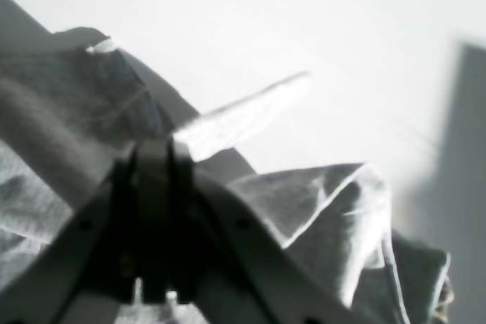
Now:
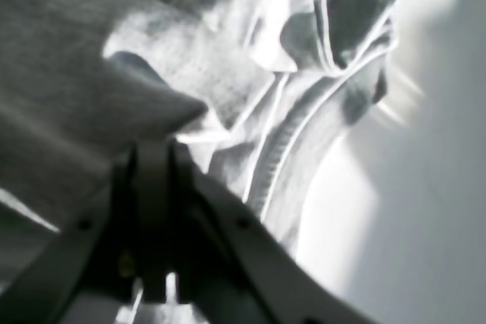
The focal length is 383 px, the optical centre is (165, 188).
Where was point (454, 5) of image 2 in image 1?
[436, 171]
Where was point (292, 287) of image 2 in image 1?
on the gripper
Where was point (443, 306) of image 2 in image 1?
out of view
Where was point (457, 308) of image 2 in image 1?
out of view
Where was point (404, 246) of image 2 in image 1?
out of view
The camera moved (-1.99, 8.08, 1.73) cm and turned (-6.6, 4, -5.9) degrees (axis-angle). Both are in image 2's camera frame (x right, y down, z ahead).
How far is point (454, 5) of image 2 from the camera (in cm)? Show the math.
In image 1: (436, 171)
Lens distortion: small
Without the rotation = (436, 171) rotated by (6.6, -4, 5.9) degrees = (402, 154)
Parallax in y = 154 − 5 = 149 px
Pixels from centre = 154 − 188 = -34 px
Depth = (focal length × move down − pixels from centre × move ahead) / parallax = (383 × 8.08 − (-34) × 1.73) / 149 = (3094.64 − (-58.82)) / 149 = 3153.46 / 149 = 21.2 cm
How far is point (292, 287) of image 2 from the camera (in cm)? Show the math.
In image 1: it moves with the camera, so can't triangulate
Depth by eye ≈ 6.6 cm
